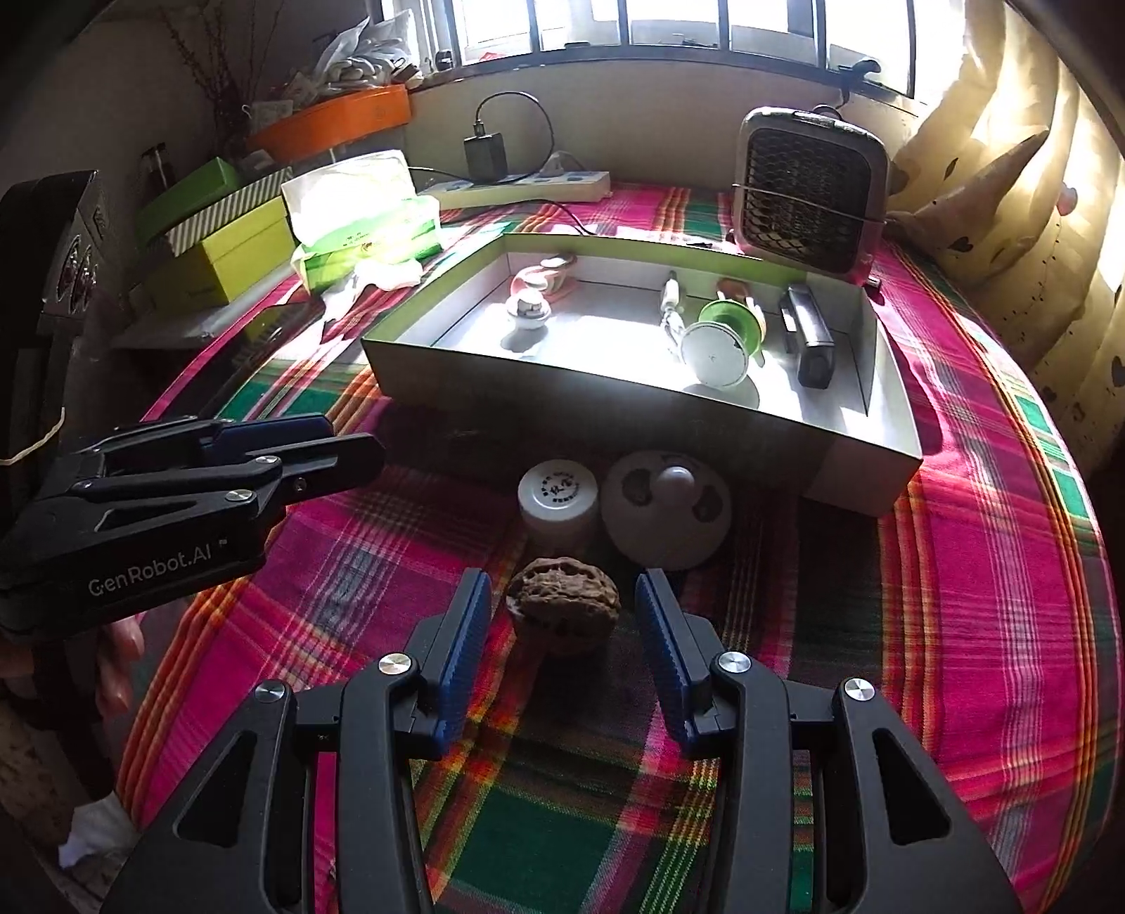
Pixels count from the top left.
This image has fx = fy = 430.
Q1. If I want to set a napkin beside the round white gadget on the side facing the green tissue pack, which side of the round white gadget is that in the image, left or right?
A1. Left.

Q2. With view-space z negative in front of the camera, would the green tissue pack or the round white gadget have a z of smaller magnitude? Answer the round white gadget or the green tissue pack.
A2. The round white gadget.

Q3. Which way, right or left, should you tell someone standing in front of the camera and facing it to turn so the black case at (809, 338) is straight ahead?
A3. Left.

